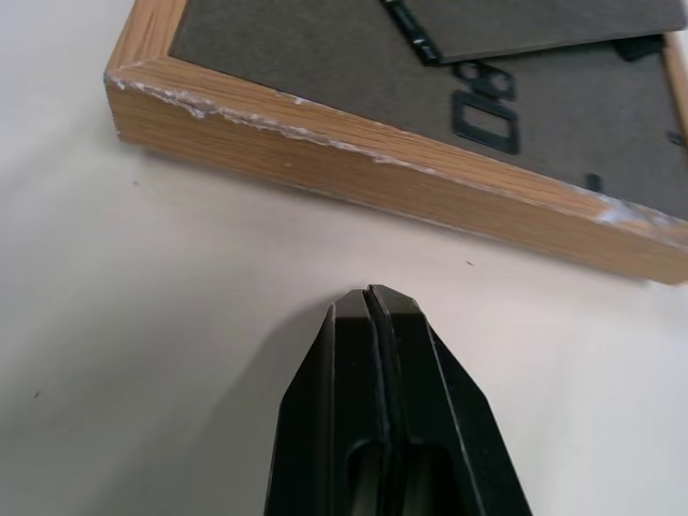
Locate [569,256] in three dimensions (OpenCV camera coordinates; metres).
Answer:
(0.069, 0.000, 0.126)

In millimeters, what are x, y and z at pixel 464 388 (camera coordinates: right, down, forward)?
(20, 20, 65)

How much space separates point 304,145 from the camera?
93mm

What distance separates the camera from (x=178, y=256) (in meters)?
0.100

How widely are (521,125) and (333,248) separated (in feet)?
0.207

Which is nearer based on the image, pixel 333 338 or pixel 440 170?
pixel 333 338

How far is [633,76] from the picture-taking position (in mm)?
158

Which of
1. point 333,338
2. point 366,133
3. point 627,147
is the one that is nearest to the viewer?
point 333,338

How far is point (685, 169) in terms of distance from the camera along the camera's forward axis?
0.139 metres

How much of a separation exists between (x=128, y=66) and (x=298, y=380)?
2.65 inches

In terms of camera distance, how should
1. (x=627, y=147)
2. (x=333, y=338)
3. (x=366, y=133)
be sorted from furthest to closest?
1. (x=627, y=147)
2. (x=366, y=133)
3. (x=333, y=338)

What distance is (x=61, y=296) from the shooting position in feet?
0.303

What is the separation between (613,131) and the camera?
0.134 m

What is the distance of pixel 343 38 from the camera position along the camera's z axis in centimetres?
10.5

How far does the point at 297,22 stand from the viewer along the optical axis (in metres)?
0.102

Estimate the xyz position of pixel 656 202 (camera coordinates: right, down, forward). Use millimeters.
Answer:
(96, -17, 127)

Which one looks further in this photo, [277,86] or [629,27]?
[629,27]

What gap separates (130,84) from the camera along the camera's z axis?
0.260ft

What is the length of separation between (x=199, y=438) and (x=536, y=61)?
145 millimetres

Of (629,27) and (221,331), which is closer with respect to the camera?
(221,331)

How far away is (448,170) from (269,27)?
0.054m

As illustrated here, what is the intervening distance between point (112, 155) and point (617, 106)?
0.157 meters
